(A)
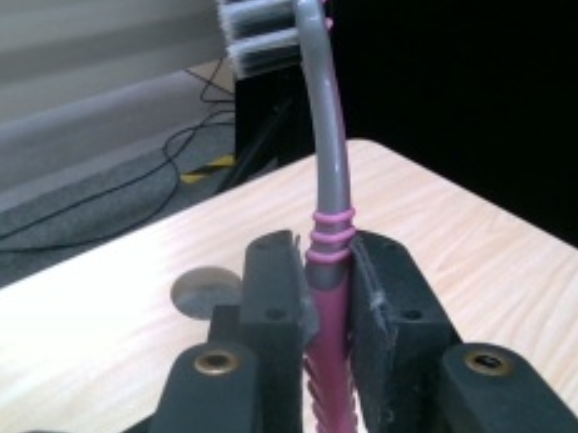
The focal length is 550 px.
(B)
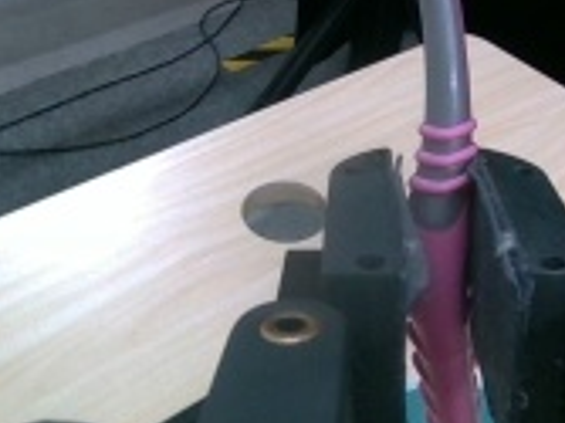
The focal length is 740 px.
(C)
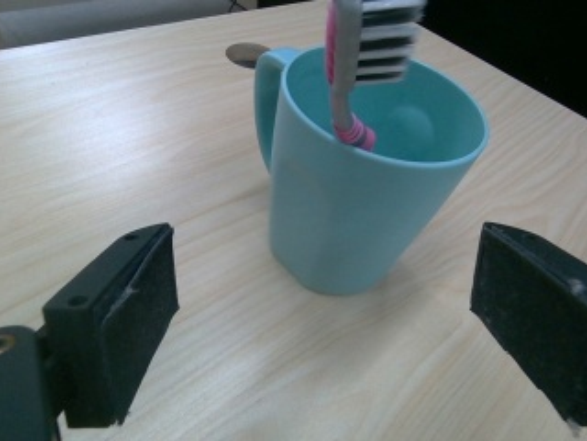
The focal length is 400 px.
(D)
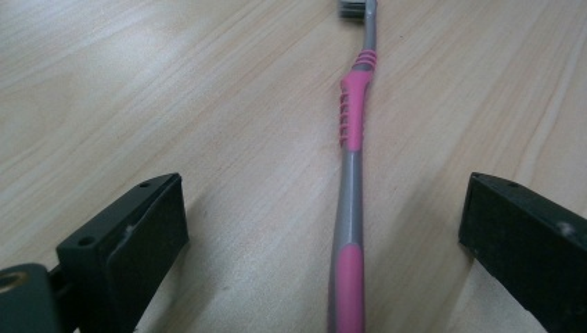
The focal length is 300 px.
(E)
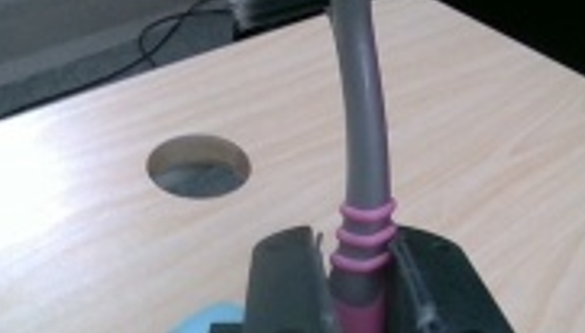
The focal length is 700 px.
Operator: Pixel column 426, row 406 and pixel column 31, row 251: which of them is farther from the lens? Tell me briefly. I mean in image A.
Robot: pixel column 31, row 251
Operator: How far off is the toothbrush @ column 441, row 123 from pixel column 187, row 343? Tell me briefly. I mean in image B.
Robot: Looks like 28.3 centimeters.
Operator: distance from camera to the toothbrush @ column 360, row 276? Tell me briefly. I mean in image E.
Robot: 9.7 centimeters, roughly.
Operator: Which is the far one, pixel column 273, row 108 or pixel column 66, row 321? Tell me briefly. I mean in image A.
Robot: Pixel column 273, row 108, I'd say.
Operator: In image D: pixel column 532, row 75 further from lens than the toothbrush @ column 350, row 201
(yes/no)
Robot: yes
